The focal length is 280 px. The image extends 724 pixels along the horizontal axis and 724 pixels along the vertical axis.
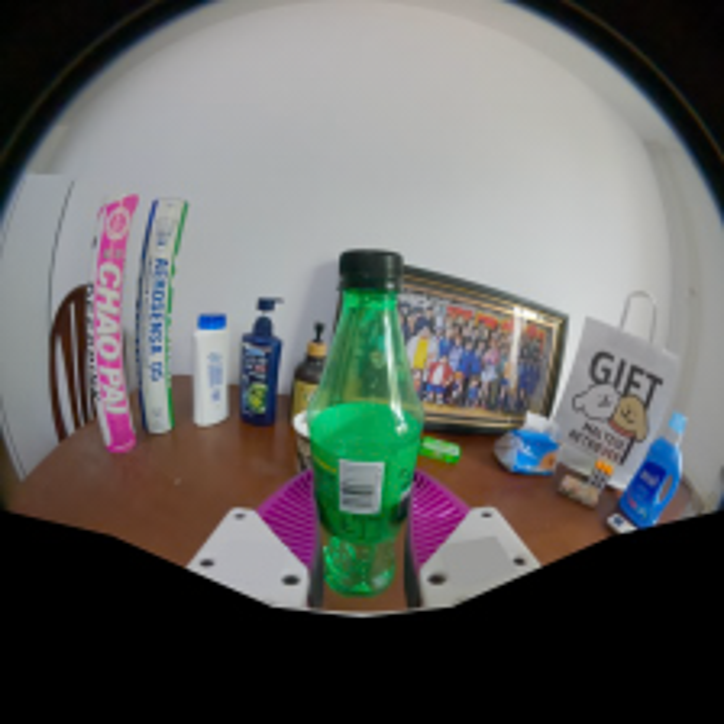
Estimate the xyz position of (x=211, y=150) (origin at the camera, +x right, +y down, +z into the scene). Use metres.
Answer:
(-0.404, -0.564, 0.505)

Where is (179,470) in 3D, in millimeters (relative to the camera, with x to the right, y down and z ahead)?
(-274, 164, 333)

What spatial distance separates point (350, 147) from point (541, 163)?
0.60 m

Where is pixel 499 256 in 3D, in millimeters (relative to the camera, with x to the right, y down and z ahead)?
(357, -271, 641)

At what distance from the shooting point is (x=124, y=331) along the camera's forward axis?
1.915 feet

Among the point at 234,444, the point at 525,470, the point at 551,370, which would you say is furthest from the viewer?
the point at 551,370

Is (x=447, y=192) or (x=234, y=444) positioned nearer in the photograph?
(x=234, y=444)

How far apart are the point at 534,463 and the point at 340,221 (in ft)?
2.27

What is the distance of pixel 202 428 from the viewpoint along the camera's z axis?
458mm

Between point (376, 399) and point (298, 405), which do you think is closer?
point (376, 399)

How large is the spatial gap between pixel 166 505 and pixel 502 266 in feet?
2.79

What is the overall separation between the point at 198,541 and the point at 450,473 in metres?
0.43

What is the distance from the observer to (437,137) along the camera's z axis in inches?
21.48

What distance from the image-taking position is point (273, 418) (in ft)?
1.76

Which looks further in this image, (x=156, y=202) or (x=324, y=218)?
(x=324, y=218)

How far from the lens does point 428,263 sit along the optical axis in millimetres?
637

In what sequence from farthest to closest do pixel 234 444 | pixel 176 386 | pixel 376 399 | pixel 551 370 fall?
pixel 551 370
pixel 176 386
pixel 234 444
pixel 376 399

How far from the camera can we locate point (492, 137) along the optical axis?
0.55 m

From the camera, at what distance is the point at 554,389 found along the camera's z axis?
25.24 inches

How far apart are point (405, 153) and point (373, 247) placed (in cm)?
27.1

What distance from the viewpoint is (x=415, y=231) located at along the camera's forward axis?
61.5 centimetres

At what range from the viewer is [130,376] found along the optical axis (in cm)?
61.7

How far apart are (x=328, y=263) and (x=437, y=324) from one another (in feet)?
0.94
